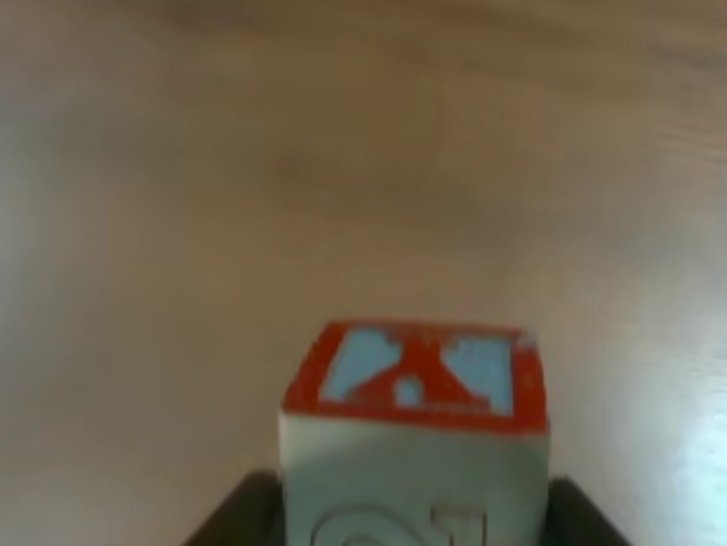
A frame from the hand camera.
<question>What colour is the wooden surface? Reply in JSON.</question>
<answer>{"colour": "brown"}</answer>
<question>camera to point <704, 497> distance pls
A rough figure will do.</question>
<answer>22 centimetres</answer>
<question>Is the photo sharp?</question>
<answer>No, the photo is quite blurry, especially in the background.</answer>
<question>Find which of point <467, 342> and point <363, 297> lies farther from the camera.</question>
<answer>point <363, 297></answer>
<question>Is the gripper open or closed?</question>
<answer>It appears to be closed on a block, with a dark finger on each side.</answer>
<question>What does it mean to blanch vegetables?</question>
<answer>Boil briefly, then cool in ice water</answer>
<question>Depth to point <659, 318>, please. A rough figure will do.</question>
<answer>20 centimetres</answer>
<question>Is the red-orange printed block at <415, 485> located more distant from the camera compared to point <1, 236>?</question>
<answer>no</answer>
